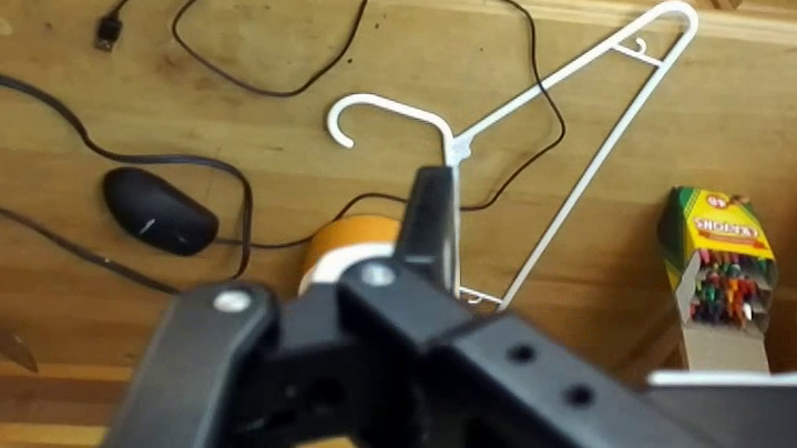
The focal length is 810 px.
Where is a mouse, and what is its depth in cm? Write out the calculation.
Position in the image: (154, 210)
Endpoints: (103, 179), (207, 244)
Size in pixels = sqrt((207 - 103)^2 + (244 - 179)^2) = 123 px
Real size ≈ 10.5 cm
Distance from the camera = focal length * real size / size in pixels = 810 * 10.5 / 123 = 69.1 cm
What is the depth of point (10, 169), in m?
0.71
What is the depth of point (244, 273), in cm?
79.1
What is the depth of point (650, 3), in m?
0.67
